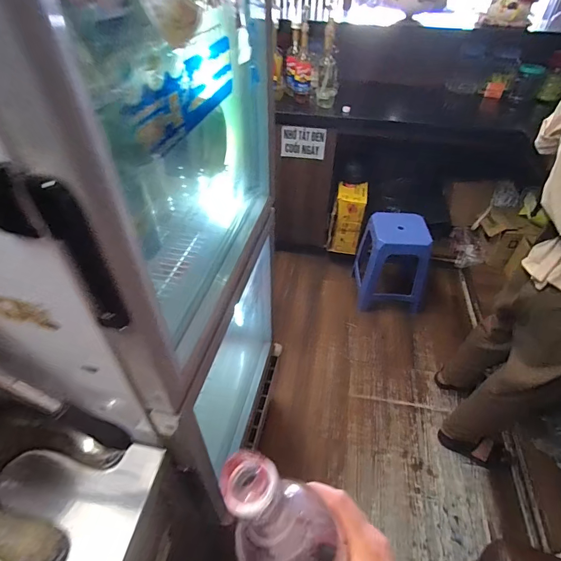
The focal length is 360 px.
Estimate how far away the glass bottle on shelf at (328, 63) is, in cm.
168.8
